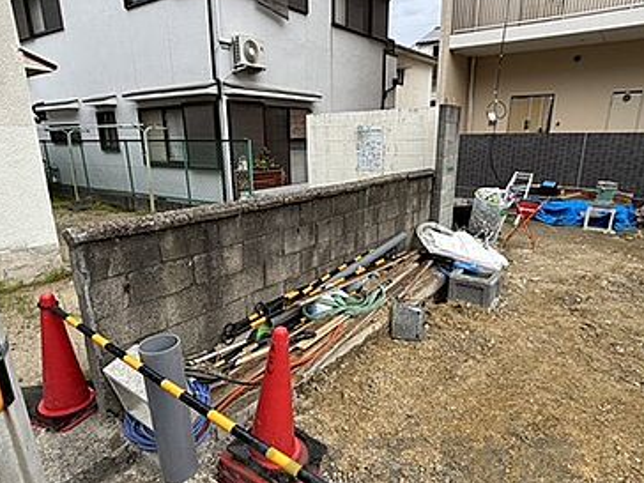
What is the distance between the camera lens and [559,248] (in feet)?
22.7

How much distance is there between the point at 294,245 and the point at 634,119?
9.53 metres

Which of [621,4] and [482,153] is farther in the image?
[482,153]

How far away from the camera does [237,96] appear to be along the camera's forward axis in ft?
29.5

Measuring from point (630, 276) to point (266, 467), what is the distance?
18.1 ft

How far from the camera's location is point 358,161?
7.23 meters

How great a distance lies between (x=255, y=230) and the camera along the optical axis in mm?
3455

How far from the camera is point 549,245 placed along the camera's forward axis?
7163 mm

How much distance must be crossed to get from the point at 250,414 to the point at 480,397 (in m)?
1.59

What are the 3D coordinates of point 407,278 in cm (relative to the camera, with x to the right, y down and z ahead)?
(97, 44, 489)

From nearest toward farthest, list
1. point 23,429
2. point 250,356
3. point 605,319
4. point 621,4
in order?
point 23,429, point 250,356, point 605,319, point 621,4

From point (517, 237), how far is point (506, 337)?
4.23 m

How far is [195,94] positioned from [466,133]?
22.2 ft

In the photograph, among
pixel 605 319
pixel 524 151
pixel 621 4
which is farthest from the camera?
pixel 524 151

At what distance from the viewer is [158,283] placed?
272 centimetres

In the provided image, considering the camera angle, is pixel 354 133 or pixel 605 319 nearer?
pixel 605 319

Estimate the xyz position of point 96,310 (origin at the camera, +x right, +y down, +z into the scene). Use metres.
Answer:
(-1.26, 0.39, 2.39)

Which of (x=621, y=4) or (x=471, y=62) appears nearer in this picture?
(x=621, y=4)

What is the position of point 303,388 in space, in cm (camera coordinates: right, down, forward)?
(-14, 106, 303)

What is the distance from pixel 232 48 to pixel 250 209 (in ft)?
21.3

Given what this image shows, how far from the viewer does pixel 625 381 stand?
124 inches

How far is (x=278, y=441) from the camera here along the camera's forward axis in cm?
207

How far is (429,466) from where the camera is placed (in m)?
2.32
